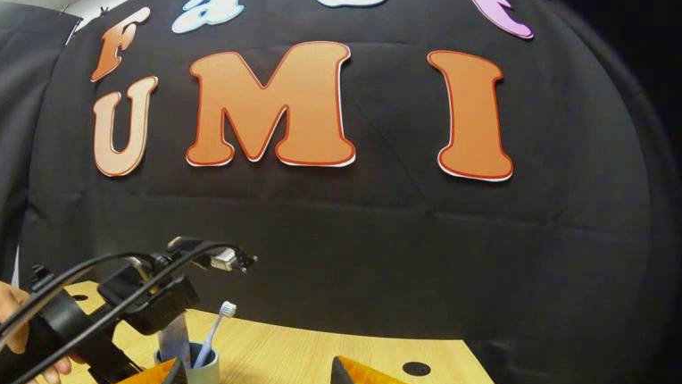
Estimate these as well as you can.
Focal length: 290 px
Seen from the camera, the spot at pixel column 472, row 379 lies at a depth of 335 millimeters.
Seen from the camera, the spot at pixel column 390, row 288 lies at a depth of 499 millimeters.
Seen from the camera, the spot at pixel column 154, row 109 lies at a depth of 579 millimeters.
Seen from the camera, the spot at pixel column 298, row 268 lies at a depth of 519 millimeters.
